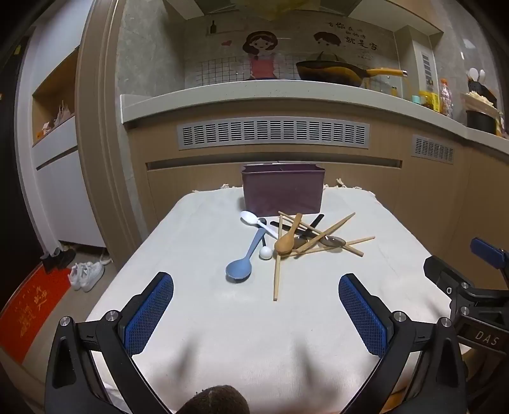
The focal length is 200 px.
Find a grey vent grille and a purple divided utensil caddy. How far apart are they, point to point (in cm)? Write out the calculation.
Grey vent grille: at (260, 130), depth ≈ 53.0 cm
Purple divided utensil caddy: at (290, 189), depth ≈ 42.6 cm
Offset across the image ≈ 19.8 cm
Depth offset = 53.0 - 42.6 = 10.4 cm
Total distance = √(offset across the image² + depth offset²) = √(19.8² + 10.4²) = 22.4 cm
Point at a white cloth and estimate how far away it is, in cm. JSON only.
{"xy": [296, 351], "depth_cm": 16.9}
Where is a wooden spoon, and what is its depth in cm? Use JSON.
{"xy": [283, 246], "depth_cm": 31.4}
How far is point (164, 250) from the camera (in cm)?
34.3
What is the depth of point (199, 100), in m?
0.474
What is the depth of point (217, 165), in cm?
58.5
